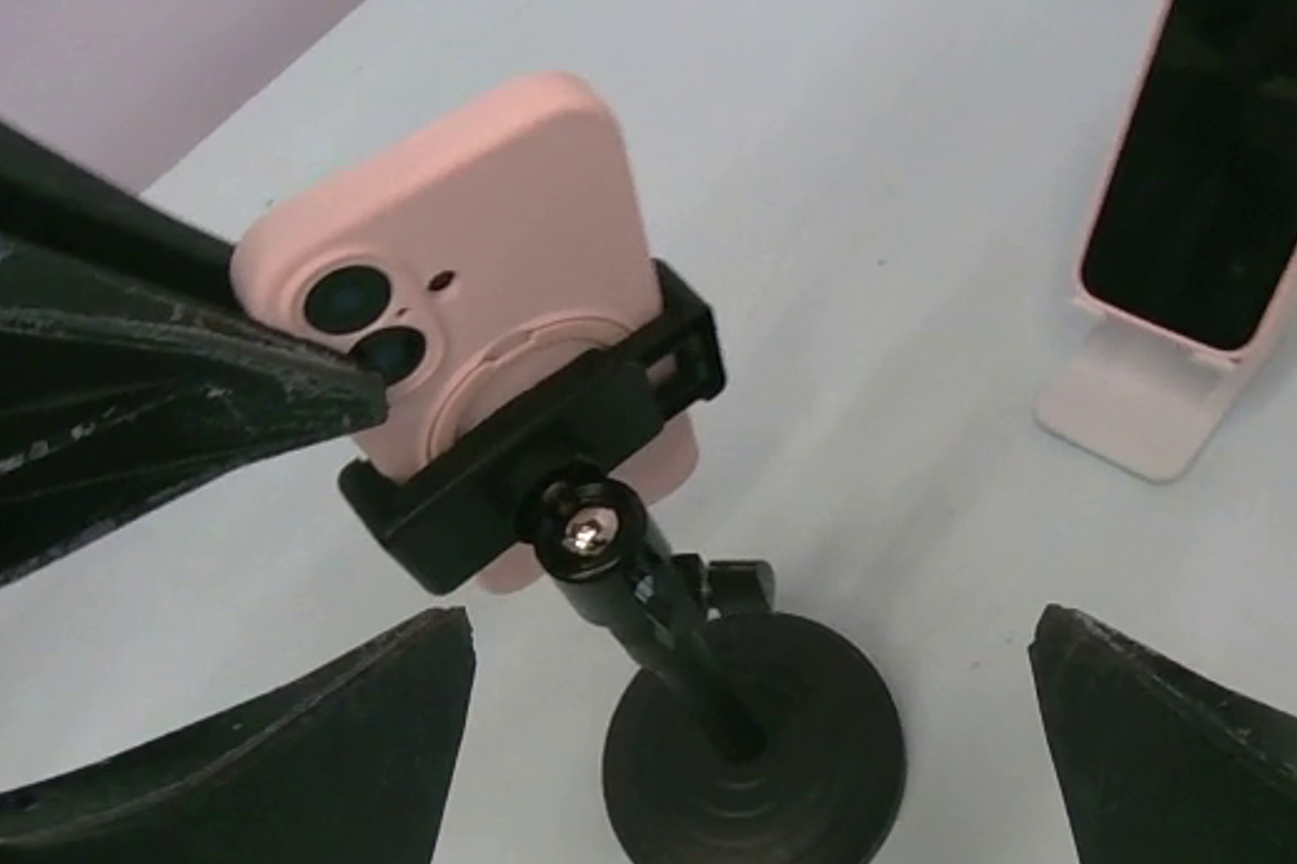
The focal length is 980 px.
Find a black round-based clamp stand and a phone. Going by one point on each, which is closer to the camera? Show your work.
Black round-based clamp stand: pixel (754, 762), depth ≈ 35.0 cm
Phone: pixel (476, 254), depth ≈ 18.1 cm
Compare the depths: 18.1 < 35.0
Answer: phone
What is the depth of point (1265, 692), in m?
0.341
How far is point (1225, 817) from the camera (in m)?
0.089
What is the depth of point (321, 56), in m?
0.684
